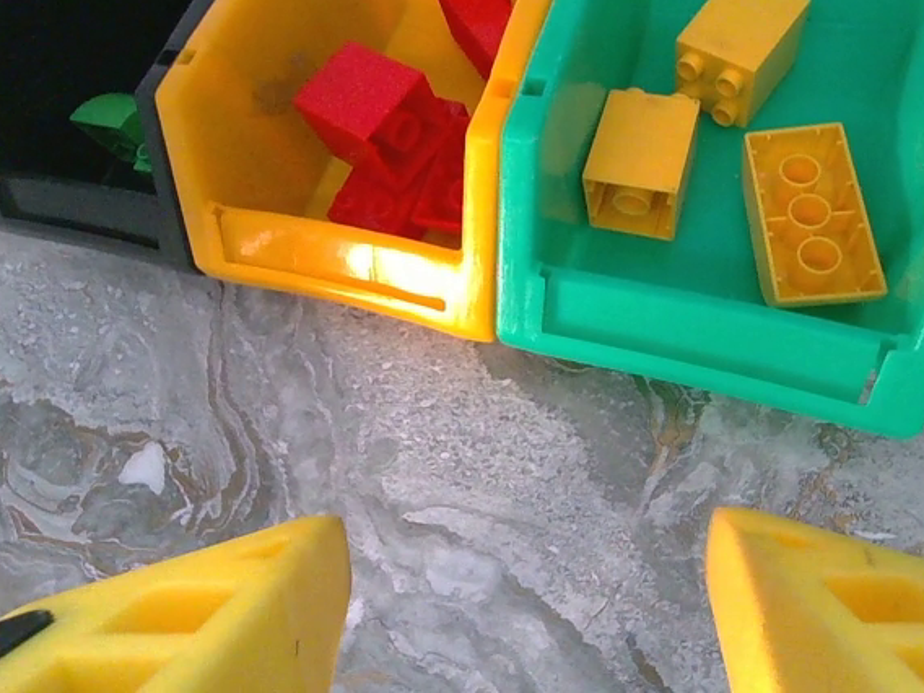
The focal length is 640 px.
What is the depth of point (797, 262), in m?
0.195
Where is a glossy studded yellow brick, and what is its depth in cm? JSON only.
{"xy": [737, 49], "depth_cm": 22.0}
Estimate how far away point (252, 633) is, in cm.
6.3
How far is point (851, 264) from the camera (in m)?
0.193
